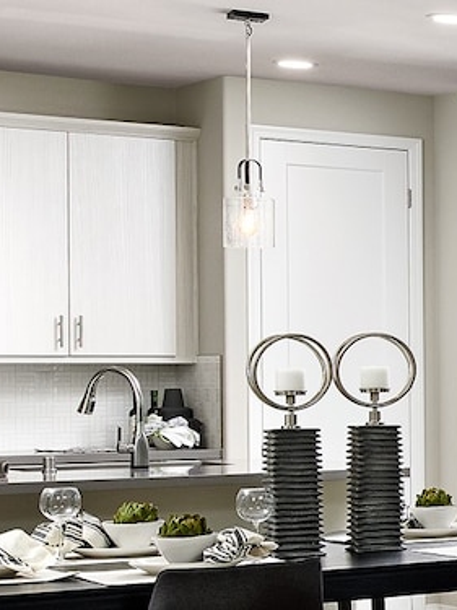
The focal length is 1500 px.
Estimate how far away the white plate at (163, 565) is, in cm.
315.0
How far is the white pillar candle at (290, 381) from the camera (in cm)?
348.4
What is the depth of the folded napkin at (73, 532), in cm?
345.9
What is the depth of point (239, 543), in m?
3.158
